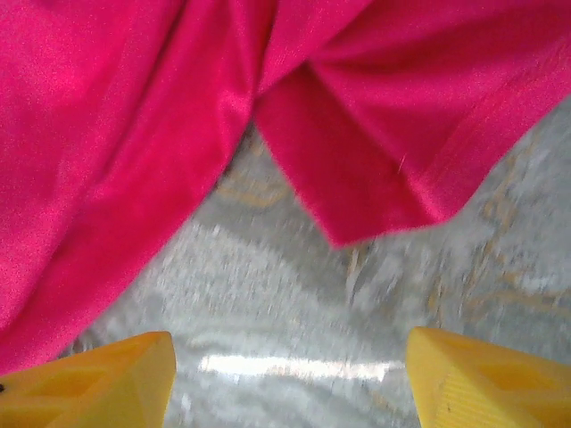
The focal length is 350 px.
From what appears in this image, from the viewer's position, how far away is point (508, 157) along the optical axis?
116 mm

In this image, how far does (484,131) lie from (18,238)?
7.50 inches

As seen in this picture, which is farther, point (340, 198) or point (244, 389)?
point (244, 389)

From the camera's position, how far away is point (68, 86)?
14.5 centimetres

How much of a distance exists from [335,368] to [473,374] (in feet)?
0.288

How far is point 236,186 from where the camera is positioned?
0.144m

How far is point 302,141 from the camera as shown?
0.419 feet

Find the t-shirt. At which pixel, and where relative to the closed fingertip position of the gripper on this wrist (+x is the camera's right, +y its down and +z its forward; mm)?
(135, 134), offset (-64, -69, 51)

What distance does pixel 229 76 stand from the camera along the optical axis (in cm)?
12.9

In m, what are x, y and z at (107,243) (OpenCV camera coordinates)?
(-0.084, 0.014, 0.162)

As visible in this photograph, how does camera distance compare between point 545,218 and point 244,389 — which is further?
point 244,389

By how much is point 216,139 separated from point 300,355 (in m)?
0.096

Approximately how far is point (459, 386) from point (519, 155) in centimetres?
8.4

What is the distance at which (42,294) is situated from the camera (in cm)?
17.0

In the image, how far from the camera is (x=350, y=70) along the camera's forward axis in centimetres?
11.8

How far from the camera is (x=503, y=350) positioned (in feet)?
0.245

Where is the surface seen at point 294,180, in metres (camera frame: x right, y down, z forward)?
(0.003, -0.013, 0.130)

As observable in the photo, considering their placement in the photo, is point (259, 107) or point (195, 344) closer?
point (259, 107)
